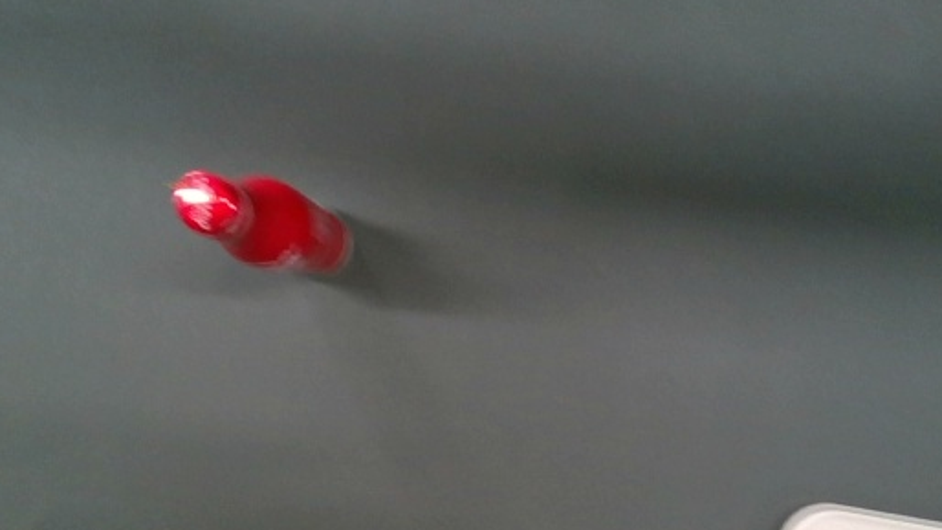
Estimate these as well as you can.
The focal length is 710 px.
Looking at the picture, what's the actual width of the red cap?
Answer:
0.033 m
How far is the red cap from me, looking through this camera?
Answer:
0.342 m
